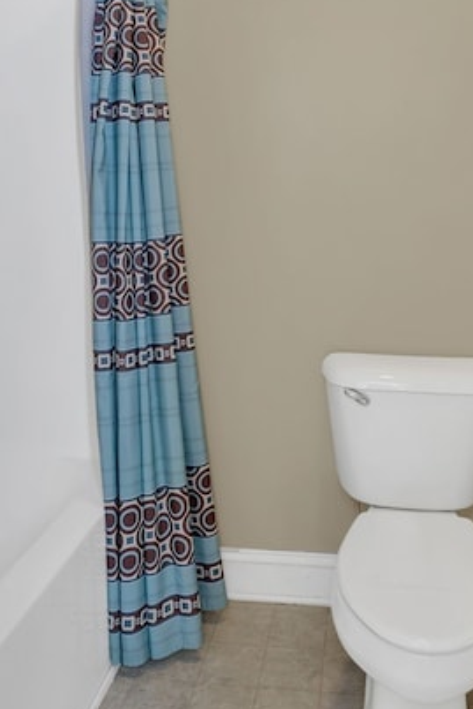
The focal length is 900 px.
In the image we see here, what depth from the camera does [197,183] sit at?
2.50 metres

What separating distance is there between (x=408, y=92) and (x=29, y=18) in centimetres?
103

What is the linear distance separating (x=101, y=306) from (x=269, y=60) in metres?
0.84

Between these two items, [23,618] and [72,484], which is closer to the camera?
[23,618]

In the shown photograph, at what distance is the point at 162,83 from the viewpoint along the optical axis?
2263 mm

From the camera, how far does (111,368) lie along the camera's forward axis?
221 cm

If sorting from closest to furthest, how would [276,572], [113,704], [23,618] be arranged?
[23,618] → [113,704] → [276,572]

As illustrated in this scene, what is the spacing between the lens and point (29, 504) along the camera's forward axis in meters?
2.30

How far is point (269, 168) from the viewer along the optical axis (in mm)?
2463

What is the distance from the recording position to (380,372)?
226 centimetres

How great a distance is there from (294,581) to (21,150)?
56.2 inches

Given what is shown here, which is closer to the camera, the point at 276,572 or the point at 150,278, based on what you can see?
the point at 150,278

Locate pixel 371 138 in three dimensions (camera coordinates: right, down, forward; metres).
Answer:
(0.37, -0.60, 2.41)

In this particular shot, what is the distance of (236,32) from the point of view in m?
2.39

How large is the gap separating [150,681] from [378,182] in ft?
4.56

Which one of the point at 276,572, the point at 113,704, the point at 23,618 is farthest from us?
the point at 276,572

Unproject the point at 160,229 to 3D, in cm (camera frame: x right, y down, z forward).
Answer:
(-19, -32, 225)

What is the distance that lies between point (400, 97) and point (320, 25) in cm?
29

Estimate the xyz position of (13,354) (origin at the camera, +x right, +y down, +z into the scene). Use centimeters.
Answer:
(-58, -1, 236)

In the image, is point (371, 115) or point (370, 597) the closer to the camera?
point (370, 597)

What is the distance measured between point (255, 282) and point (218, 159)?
0.36m

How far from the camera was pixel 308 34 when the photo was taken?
2.37 metres

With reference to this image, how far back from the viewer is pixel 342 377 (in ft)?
7.48
